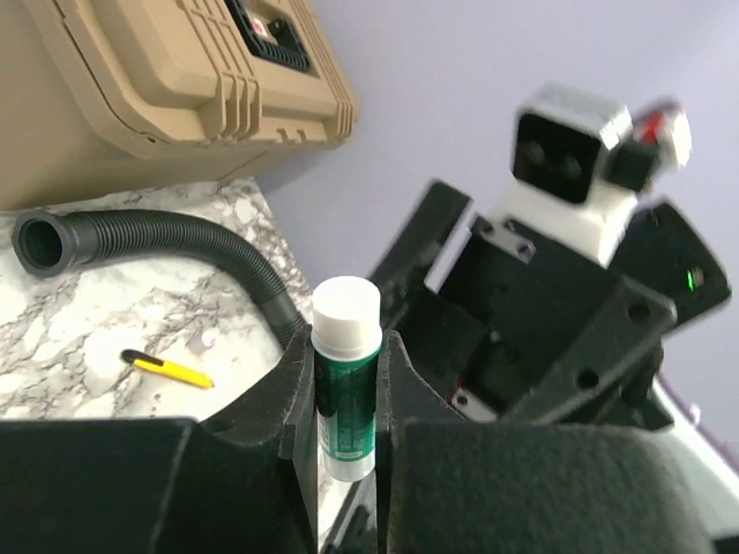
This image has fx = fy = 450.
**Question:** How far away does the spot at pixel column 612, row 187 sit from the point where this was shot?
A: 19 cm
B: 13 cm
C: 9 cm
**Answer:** A

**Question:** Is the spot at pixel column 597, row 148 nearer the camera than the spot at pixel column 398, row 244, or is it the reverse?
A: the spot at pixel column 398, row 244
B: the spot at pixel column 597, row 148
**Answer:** B

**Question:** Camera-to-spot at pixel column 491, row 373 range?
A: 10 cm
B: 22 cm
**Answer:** B

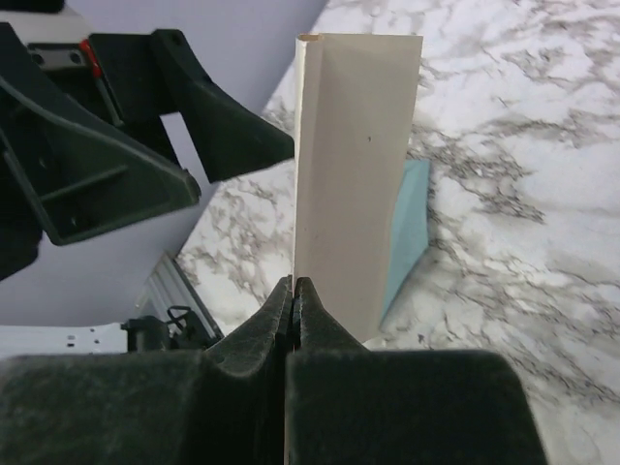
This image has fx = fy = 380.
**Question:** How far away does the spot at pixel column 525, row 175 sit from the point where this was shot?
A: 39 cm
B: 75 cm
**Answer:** A

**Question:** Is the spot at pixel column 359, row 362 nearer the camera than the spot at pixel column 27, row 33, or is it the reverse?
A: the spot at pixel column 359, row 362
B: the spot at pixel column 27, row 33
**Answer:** A

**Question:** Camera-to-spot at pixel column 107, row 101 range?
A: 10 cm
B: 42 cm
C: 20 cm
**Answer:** C

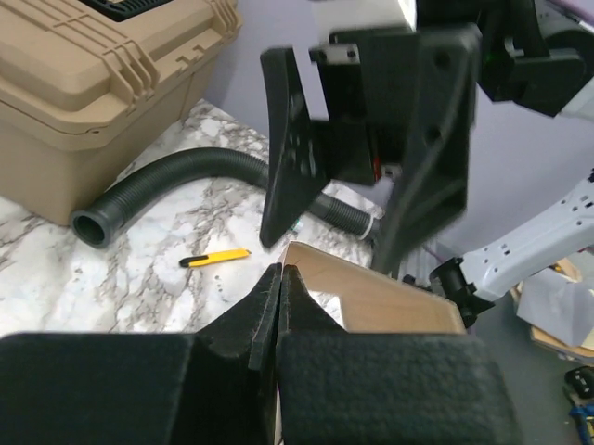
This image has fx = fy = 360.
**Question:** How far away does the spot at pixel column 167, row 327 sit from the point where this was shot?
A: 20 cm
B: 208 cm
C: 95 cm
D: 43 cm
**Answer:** D

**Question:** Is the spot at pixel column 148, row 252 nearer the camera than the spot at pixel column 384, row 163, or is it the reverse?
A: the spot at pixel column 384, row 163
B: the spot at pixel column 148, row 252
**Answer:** A

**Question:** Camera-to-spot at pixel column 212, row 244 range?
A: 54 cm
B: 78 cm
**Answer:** A

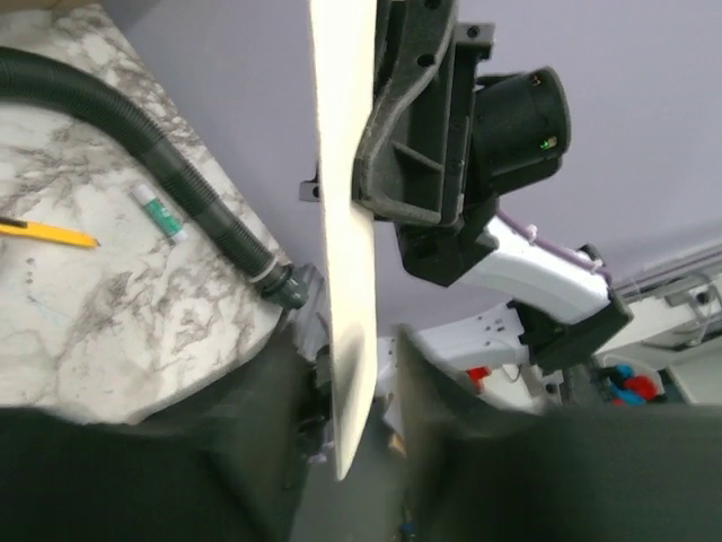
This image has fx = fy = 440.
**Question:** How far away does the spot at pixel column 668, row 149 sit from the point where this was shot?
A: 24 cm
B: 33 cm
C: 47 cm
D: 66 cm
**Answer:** D

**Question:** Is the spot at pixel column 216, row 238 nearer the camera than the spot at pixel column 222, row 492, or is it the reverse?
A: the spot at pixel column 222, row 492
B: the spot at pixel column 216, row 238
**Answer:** A

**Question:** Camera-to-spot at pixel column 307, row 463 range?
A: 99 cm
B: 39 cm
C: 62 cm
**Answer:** C

